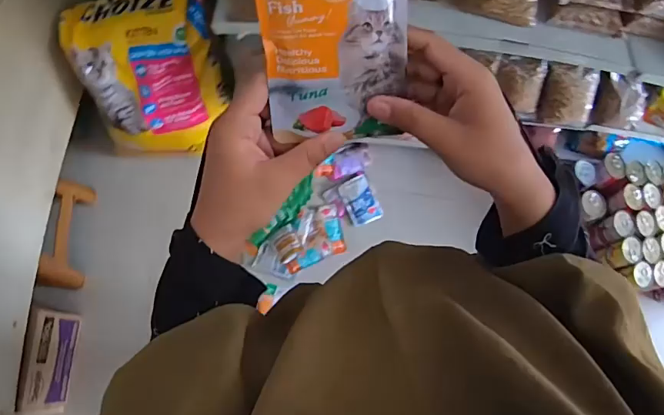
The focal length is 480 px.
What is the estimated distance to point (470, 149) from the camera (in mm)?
296

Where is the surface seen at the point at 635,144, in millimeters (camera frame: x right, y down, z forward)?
(907, -180, 1190)

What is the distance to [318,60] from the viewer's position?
0.946 feet

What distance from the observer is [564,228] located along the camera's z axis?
313 mm

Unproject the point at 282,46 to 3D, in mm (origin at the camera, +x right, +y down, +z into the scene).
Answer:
(-28, -99, 282)

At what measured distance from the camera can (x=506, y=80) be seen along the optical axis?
984 millimetres

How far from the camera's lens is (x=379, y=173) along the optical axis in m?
1.384

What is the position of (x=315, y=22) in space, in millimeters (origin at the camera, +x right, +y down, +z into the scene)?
(-7, -112, 273)

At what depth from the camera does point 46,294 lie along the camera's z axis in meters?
1.139

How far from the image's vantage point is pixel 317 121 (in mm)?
317

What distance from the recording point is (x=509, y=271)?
1.123 feet

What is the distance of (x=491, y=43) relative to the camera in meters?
0.804
